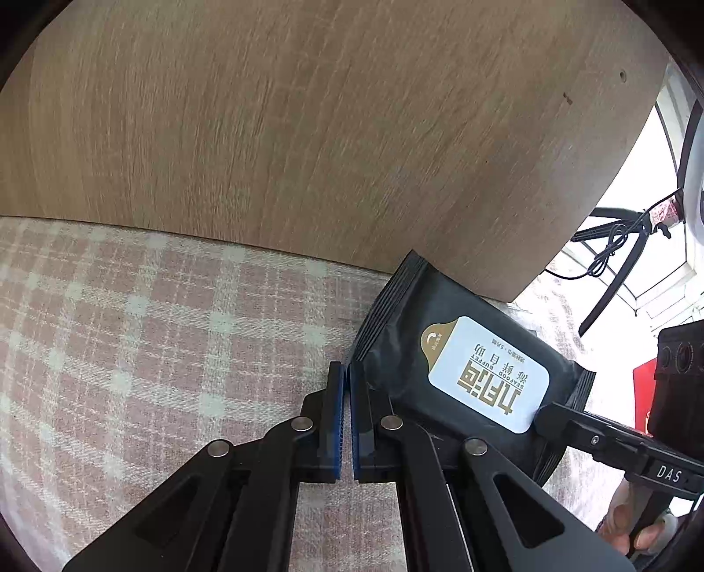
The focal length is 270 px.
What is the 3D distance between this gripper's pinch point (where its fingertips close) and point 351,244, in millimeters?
66

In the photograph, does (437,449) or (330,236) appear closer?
(437,449)

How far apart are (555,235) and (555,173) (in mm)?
54

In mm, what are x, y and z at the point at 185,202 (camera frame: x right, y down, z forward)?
(-84, -50, 115)

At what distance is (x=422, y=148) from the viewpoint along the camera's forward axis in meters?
0.106

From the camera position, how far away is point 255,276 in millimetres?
128

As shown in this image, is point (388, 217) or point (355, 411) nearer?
point (355, 411)

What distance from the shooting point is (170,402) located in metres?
0.088

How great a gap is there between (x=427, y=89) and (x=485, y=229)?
9.0 cm

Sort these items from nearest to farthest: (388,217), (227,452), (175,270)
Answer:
(227,452)
(175,270)
(388,217)

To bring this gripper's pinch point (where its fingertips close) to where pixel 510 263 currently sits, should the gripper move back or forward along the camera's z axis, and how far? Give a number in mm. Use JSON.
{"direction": "forward", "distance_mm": 37}

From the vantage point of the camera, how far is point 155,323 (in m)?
0.099

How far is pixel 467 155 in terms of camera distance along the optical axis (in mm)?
108

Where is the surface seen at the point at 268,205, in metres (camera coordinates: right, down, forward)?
(-0.039, -0.046, 0.123)

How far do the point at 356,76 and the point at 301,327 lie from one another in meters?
0.114

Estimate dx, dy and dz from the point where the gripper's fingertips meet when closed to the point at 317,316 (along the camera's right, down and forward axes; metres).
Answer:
(-0.014, -0.026, 0.000)

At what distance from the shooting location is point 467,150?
106 millimetres

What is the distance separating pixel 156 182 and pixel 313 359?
12.1cm

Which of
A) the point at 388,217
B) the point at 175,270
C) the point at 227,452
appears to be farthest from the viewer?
the point at 388,217

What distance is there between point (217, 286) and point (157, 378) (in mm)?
52

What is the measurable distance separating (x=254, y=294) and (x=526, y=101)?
16.5 centimetres

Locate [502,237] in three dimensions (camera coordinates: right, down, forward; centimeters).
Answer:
(9.9, -3.9, 14.9)

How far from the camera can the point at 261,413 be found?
0.101 m

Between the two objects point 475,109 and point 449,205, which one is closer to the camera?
point 475,109

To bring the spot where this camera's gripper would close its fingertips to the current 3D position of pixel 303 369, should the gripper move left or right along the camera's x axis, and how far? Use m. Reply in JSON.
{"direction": "left", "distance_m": 0.019}

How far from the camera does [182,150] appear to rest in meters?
0.093

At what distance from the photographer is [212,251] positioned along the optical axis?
0.411ft
